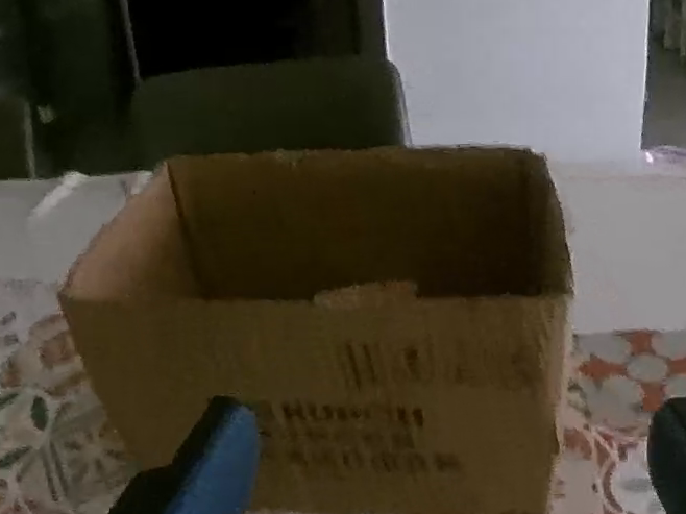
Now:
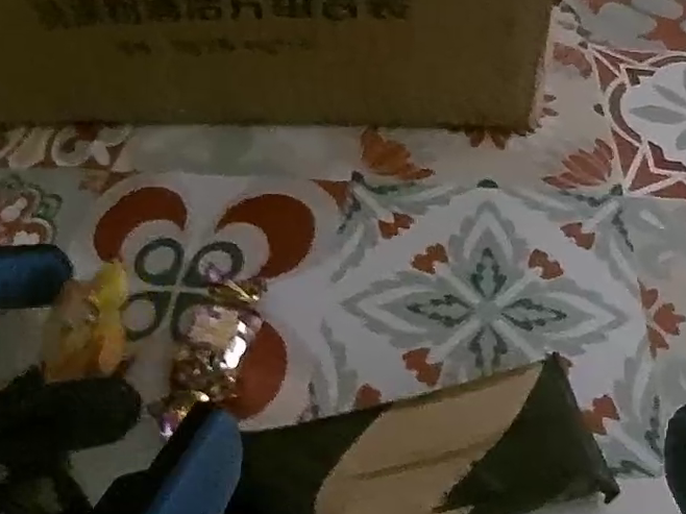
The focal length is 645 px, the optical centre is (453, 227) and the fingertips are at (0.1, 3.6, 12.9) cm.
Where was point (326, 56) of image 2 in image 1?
[408, 486]
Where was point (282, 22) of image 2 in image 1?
[378, 472]
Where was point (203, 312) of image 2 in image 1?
out of view
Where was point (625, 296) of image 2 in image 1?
out of view
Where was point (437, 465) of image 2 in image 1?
out of view
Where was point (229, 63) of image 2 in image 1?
[340, 483]
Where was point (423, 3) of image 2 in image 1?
[471, 464]
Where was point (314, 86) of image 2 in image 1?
[399, 498]
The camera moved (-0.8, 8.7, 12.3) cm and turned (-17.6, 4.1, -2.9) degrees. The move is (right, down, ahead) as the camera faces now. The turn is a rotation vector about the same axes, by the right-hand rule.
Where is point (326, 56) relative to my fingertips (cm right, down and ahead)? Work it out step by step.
In image 1: (408, 486)
Lens distortion: too large to triangulate
Estimated depth ≈ 20.4 cm
Right of the camera ≈ -4.2 cm
Down from the camera ≈ -5.6 cm
Offset = (right, down, depth) - fingertips = (-4.2, -5.6, 20.4) - (0.1, 3.6, 12.9) = (-4.3, -9.2, 7.5) cm
Would the fingertips close on that exact spot? no
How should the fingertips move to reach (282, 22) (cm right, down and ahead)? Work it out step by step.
In image 1: (378, 472)
Lens distortion: too large to triangulate
Estimated depth ≈ 19.3 cm
Right of the camera ≈ -5.5 cm
Down from the camera ≈ -6.6 cm
Offset = (right, down, depth) - fingertips = (-5.5, -6.6, 19.3) - (0.1, 3.6, 12.9) = (-5.6, -10.2, 6.4) cm
Would the fingertips close on that exact spot? no
